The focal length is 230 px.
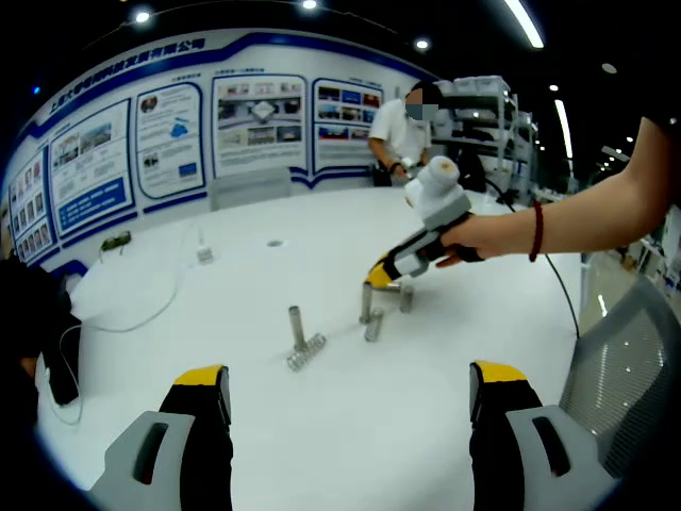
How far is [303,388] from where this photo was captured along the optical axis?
196 millimetres

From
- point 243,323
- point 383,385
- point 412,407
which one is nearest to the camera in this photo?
point 412,407

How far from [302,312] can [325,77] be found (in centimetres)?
256.4

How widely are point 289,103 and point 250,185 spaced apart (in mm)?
1432

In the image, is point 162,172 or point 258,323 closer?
point 258,323

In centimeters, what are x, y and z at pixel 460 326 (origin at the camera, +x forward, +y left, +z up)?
(26.8, -15.5, -8.8)

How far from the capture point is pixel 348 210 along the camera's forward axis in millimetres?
820

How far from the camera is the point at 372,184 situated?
109.34 inches

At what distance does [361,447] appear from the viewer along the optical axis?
0.139 meters

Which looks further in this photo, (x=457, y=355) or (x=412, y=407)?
(x=457, y=355)

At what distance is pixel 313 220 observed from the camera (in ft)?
2.294

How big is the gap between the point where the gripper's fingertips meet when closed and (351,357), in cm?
12.8

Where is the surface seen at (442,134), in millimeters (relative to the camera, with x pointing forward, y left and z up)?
(2202, -1146, 1500)

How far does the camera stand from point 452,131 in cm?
201.5

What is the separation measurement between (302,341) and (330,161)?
241.3cm

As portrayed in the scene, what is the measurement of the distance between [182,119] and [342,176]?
1858 mm

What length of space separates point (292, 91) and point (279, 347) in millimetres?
2390

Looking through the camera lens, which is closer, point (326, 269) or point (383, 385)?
point (383, 385)

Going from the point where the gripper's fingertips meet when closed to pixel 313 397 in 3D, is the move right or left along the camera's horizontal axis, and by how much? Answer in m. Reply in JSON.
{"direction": "left", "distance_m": 0.034}

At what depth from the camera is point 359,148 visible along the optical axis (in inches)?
96.19

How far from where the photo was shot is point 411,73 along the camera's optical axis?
2.321 meters

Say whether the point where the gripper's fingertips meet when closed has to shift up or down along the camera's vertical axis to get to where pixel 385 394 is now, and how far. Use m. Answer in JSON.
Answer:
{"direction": "down", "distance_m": 0.070}

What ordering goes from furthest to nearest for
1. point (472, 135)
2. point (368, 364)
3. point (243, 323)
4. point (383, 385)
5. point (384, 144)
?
point (472, 135) → point (384, 144) → point (243, 323) → point (368, 364) → point (383, 385)

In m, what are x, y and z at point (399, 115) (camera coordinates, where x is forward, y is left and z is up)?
(1.272, -0.366, 0.987)

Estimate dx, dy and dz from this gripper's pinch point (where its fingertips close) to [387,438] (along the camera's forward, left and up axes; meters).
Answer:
(0.030, -0.032, -0.092)

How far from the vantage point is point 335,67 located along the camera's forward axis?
1.828 m

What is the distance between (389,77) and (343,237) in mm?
2931
